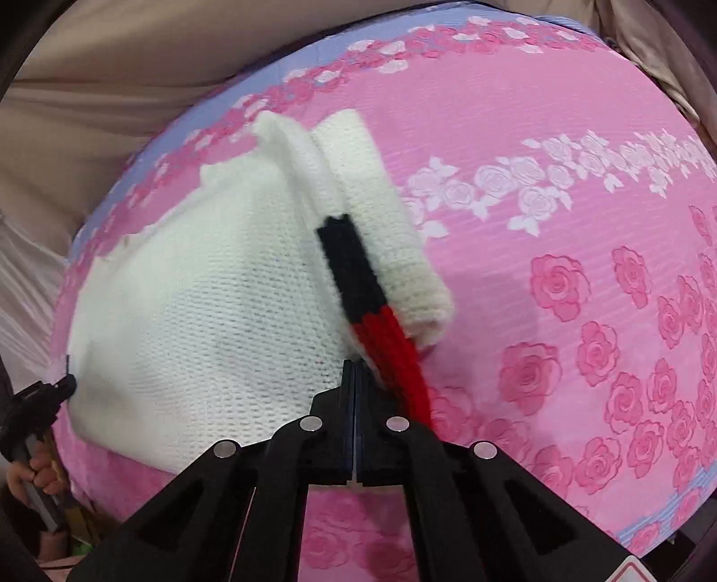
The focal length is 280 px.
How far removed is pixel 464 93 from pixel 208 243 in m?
0.25

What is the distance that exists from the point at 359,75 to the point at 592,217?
0.28 m

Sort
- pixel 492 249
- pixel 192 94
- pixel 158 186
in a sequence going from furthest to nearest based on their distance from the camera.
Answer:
pixel 192 94 → pixel 158 186 → pixel 492 249

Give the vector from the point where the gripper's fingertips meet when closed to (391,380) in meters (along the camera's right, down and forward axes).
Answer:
(0.010, -0.007, -0.030)

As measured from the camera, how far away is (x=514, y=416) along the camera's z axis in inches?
4.47

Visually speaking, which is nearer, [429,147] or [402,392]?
[402,392]

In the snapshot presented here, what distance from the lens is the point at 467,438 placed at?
118 millimetres

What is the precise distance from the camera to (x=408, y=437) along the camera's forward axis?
7.3 cm

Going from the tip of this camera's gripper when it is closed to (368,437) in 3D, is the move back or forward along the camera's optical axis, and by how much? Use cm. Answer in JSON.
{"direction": "back", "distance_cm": 5.3}

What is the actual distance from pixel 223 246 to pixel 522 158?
21.3 centimetres

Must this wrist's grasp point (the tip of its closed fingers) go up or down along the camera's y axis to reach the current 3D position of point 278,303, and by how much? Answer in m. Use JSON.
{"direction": "up", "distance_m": 0.035}

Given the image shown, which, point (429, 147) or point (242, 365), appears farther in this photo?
point (429, 147)

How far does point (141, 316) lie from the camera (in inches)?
6.74

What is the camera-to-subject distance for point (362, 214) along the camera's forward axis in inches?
5.31

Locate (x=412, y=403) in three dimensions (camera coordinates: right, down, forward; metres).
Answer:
(0.019, 0.037, 0.095)

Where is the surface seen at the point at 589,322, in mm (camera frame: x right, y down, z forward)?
(123, 11, 111)

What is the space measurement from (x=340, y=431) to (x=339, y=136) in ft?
0.58

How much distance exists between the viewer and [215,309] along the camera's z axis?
0.497 feet

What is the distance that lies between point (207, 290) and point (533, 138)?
0.839ft

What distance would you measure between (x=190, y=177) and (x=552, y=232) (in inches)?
15.08

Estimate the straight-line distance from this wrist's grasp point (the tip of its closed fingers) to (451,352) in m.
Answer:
0.05

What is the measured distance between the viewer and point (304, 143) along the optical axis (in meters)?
0.15

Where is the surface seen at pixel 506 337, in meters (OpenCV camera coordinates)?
(0.074, 0.018, 0.126)

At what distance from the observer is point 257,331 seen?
0.464ft

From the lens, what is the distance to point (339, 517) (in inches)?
4.78

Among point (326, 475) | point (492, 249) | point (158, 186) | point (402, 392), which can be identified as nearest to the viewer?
point (326, 475)

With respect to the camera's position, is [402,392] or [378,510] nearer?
[402,392]
